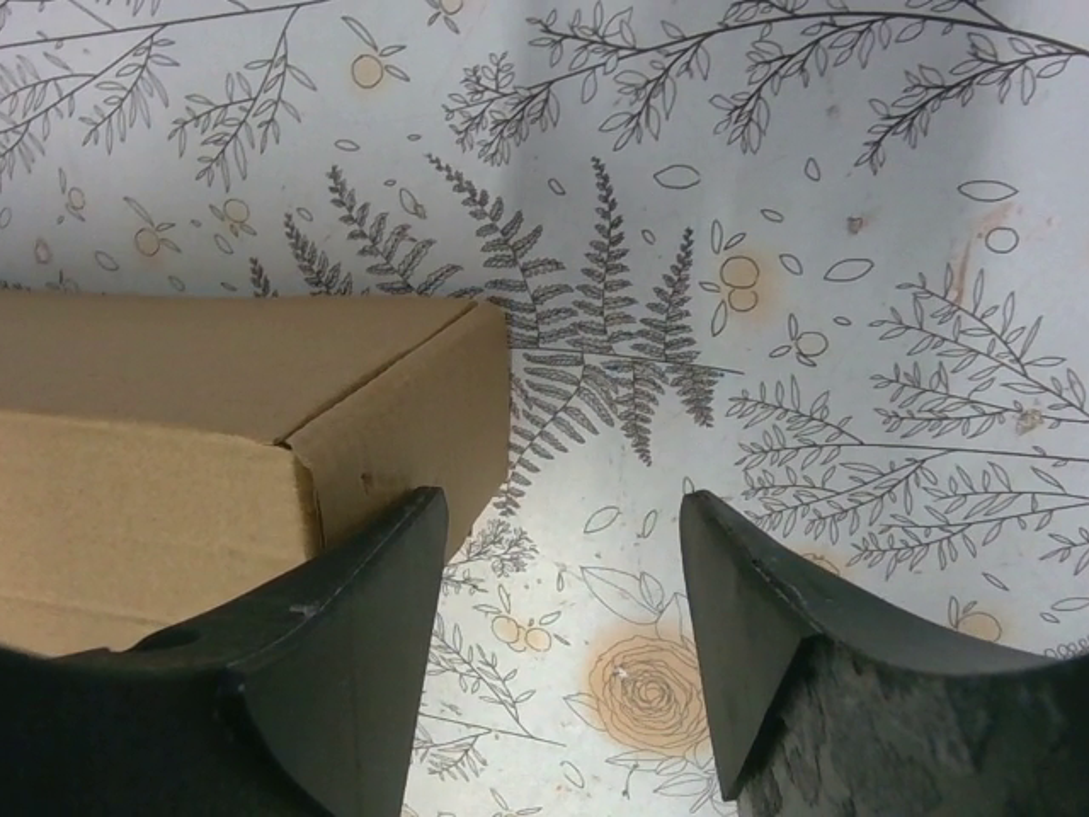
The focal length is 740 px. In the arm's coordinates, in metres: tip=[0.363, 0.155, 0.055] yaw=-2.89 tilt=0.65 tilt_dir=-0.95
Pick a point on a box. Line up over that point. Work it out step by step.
Box: pixel (114, 450)
Where the gripper would land: (614, 435)
Error right in the image: about -0.065 m
Error up in the image: about 0.021 m (measured parallel to the ground, though from here the point appears below the landing spot)
Image right, in the arm's axes = (cos(yaw), sin(yaw)) = (cos(-2.89), sin(-2.89)) = (-0.969, -0.249)
Image up, in the arm's axes = (-sin(yaw), cos(yaw)) = (0.249, -0.969)
Move = error right * image right + error up * image up = -0.065 * (-0.969, -0.249) + 0.021 * (0.249, -0.969) = (0.068, -0.004) m
Target = tip + move = (0.363, 0.155) + (0.068, -0.004) = (0.431, 0.151) m
Length of the move = sqrt(0.068^2 + (-0.004)^2) = 0.068 m
Already lined up (within 0.02 m)? 0.068 >= 0.02, so no
